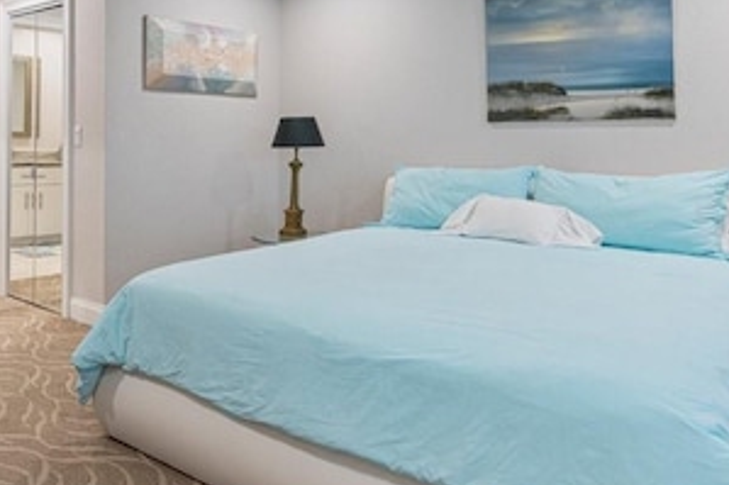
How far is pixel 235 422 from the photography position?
7.49 ft

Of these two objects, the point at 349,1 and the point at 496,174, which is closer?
the point at 496,174

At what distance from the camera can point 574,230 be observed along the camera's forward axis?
3.48m

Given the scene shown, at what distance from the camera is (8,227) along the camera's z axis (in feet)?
15.6

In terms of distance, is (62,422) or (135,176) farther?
(135,176)

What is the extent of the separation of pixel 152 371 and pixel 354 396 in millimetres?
884

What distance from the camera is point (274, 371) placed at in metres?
2.14

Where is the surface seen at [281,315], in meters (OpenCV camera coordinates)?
(-0.27, 0.22, 2.19)

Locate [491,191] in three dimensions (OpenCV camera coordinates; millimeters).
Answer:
(699, -312, 3897)

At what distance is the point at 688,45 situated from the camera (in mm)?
3616

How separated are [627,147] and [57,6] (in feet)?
12.1

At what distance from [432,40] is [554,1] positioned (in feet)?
2.75

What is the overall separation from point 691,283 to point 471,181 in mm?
1526

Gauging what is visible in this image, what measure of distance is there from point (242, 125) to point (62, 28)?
143cm

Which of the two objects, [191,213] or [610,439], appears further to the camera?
[191,213]

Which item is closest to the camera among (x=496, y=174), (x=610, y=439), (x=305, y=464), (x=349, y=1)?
(x=610, y=439)

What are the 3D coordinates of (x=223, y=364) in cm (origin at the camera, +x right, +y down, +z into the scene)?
(-47, 39, 227)

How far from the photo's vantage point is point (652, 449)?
1.57m

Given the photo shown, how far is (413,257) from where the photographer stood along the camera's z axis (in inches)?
120

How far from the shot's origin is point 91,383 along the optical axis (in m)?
2.68

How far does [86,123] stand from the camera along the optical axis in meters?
4.13

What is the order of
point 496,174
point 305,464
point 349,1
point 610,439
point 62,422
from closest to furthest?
point 610,439 < point 305,464 < point 62,422 < point 496,174 < point 349,1

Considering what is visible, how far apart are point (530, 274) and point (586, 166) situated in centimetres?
152
